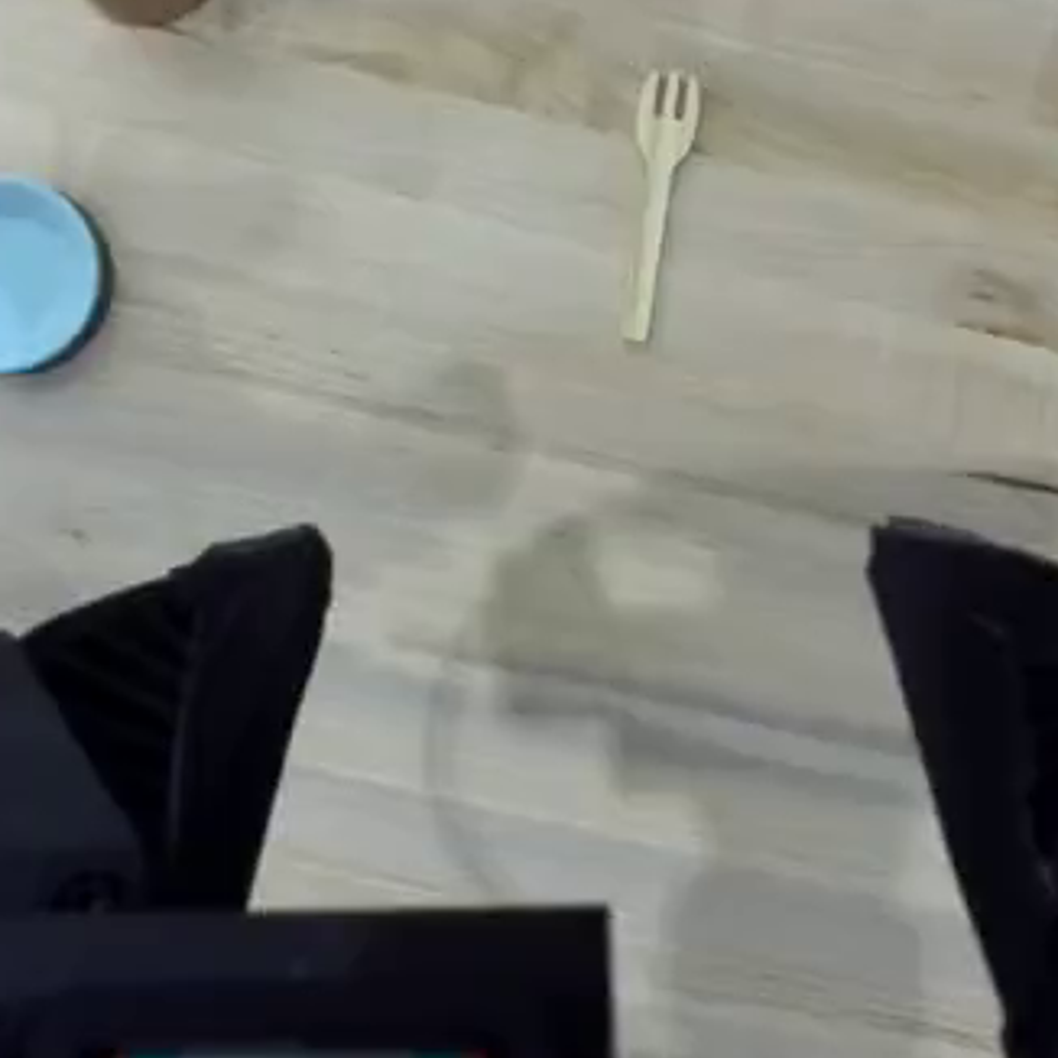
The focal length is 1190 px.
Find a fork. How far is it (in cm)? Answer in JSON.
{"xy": [657, 193], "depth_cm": 48.8}
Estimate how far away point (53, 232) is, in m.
0.478
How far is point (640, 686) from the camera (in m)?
0.488
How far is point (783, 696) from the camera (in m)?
0.489
